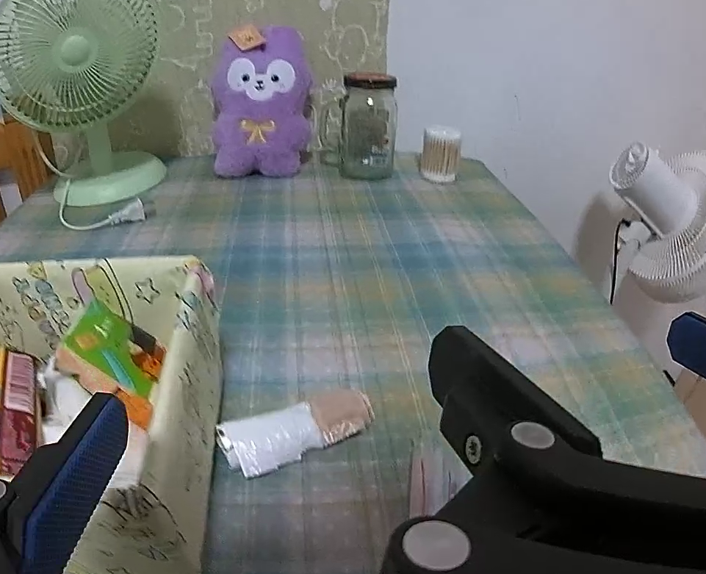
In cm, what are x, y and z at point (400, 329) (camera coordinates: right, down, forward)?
(3.7, 3.3, 35.3)

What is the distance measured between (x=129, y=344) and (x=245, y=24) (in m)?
0.54

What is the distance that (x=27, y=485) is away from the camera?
2.53 inches

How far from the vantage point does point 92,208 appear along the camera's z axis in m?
0.51

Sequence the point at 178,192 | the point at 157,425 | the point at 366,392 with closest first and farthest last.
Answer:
the point at 157,425, the point at 366,392, the point at 178,192

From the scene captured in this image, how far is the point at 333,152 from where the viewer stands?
2.260 ft

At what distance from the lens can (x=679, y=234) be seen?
24.34 inches

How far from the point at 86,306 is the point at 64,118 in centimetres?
34.1

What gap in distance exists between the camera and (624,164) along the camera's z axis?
0.64 m

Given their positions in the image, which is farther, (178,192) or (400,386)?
(178,192)

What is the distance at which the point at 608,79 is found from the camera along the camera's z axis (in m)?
0.67

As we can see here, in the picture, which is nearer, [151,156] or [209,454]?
[209,454]

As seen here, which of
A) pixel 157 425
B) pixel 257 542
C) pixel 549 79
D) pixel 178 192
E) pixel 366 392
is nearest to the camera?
pixel 157 425

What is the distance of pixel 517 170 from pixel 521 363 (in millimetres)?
533

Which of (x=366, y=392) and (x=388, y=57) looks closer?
(x=366, y=392)

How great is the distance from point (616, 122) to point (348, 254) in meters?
0.65

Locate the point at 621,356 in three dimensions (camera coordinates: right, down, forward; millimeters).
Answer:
(232, 60, 336)

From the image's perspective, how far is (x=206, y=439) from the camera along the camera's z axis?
8.22 inches

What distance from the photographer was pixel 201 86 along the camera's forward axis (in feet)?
2.01

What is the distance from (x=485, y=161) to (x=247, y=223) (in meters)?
0.46

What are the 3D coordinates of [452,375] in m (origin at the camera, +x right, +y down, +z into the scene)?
(0.022, 0.019, 0.094)

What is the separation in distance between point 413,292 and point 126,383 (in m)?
0.26

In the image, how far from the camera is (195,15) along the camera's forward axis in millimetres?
549
